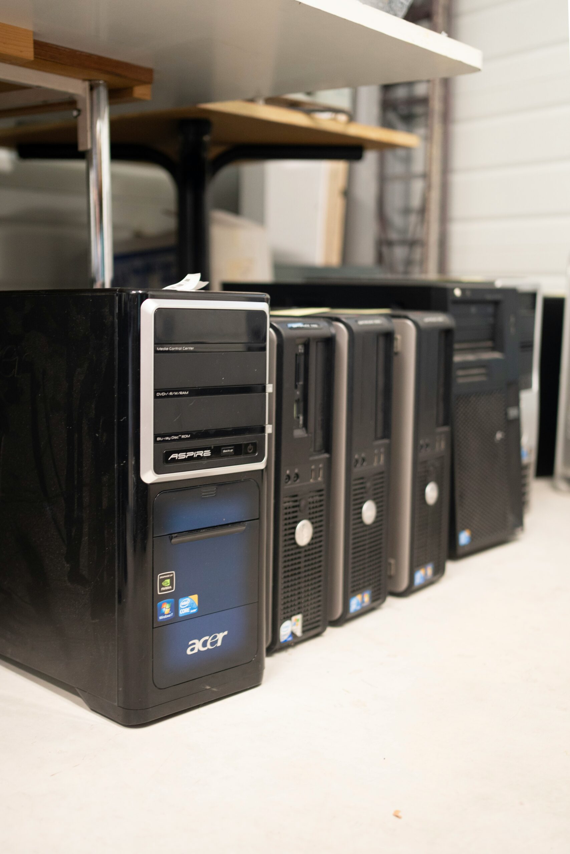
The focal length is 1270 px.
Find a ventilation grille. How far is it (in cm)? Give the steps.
Position in the image: (481, 468)
Opposite edges: (479, 393), (481, 545)
Size in pixels = sqrt((481 - 479)^2 + (545 - 393)^2) = 152 px
Real size: about 21.1 cm
Distance from the camera = focal length * real size / size in pixels = 1270 * 21.1 / 152 = 176.3 cm
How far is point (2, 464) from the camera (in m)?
1.337
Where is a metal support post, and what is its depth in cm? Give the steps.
Position in the image: (99, 188)
Opposite edges: (97, 80), (101, 287)
Size in pixels = sqrt((101 - 97)^2 + (287 - 80)^2) = 207 px
Real size: about 24.4 cm
Distance from the camera = focal length * real size / size in pixels = 1270 * 24.4 / 207 = 149.7 cm
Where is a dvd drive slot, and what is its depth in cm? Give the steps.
Position in the image: (209, 412)
Opposite edges: (155, 416), (265, 408)
Size in pixels = sqrt((265 - 155)^2 + (416 - 408)^2) = 110 px
Real size: about 10.7 cm
Distance from the camera = focal length * real size / size in pixels = 1270 * 10.7 / 110 = 123.5 cm
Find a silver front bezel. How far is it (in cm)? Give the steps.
Position in the image: (150, 386)
Opposite edges: (169, 480), (190, 301)
Size in pixels = sqrt((190 - 169)^2 + (480 - 301)^2) = 180 px
Real size: about 16.9 cm
Distance from the camera = focal length * real size / size in pixels = 1270 * 16.9 / 180 = 119.2 cm
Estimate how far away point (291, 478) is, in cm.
138.1
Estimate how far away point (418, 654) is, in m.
1.414
